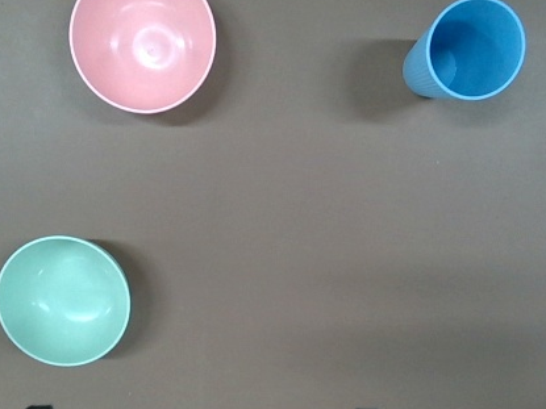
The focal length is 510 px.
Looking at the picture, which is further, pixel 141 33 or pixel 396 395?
pixel 396 395

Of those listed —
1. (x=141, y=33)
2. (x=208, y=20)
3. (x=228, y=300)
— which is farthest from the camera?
(x=228, y=300)

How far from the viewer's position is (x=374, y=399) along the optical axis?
0.571 metres

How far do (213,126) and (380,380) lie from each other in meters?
0.336

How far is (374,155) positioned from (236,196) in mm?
151

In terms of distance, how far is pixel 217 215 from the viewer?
21.39 inches

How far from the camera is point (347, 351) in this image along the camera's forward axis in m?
0.564

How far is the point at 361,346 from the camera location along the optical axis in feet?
1.852

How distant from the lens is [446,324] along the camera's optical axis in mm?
567

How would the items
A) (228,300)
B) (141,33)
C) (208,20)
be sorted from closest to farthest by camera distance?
(208,20) → (141,33) → (228,300)

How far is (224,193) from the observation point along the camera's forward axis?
0.541 metres

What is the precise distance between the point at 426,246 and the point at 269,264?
0.171 m

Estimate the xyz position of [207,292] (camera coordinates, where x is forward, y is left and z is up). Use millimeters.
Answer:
(550, 72, -97)

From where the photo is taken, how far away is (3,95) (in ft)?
1.706

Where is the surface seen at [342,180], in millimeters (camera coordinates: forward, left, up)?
(547, -73, 24)

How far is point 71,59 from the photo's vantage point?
520 millimetres

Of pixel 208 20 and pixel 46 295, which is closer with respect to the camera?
pixel 208 20

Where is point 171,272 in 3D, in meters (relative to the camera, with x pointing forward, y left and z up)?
(0.546, 0.111, -0.075)

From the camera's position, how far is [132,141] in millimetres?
531

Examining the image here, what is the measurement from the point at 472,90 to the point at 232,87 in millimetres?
232

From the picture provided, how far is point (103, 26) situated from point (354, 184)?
298 mm

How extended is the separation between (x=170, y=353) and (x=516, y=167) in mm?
424
